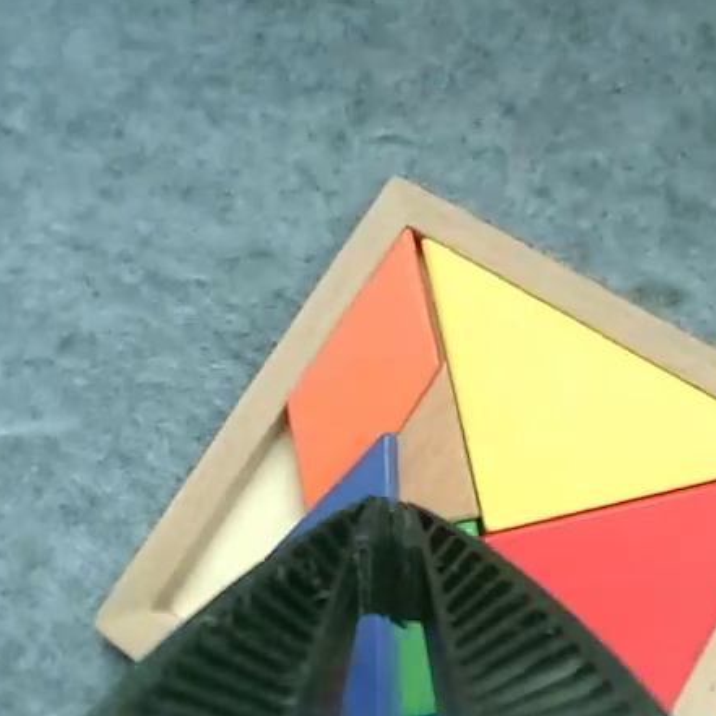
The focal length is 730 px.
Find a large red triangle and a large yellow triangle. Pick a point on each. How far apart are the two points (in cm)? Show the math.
Large red triangle: pixel (650, 570), depth ≈ 14.9 cm
Large yellow triangle: pixel (577, 424), depth ≈ 15.7 cm
Gap in the image plane ≈ 3.2 cm
Depth gap = 15.7 - 14.9 = 0.8 cm
Distance = √(gap in the image plane² + depth gap²) = √(3.2² + 0.8²) = 3.3 cm
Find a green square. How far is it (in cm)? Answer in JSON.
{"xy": [414, 671], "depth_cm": 14.7}
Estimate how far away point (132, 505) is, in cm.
17.2
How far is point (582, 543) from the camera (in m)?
0.151
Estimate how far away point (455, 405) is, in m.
0.161
